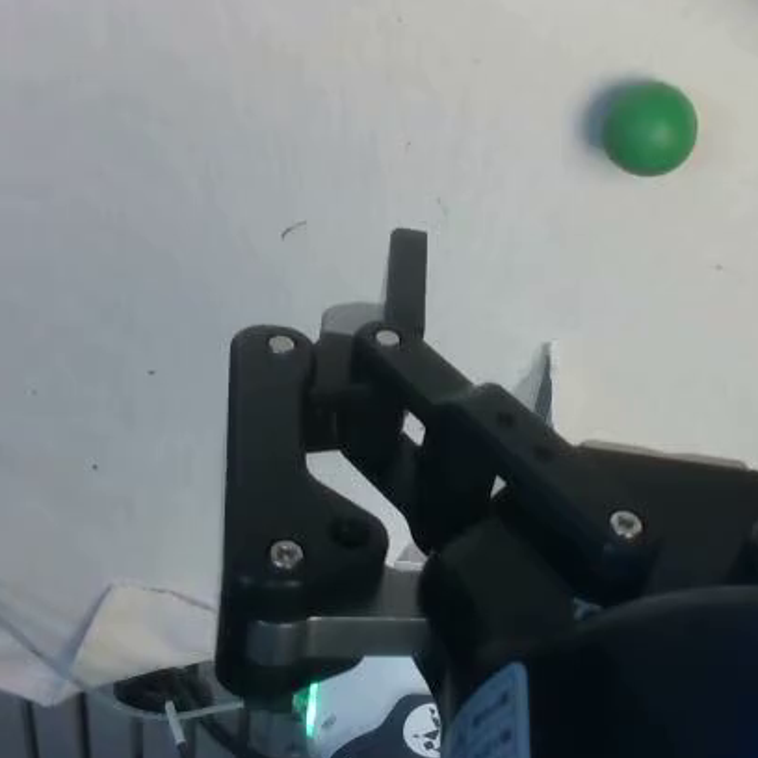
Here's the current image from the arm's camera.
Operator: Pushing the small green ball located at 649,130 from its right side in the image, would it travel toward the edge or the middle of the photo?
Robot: the middle
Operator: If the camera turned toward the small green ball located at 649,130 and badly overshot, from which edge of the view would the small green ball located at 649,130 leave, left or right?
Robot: left
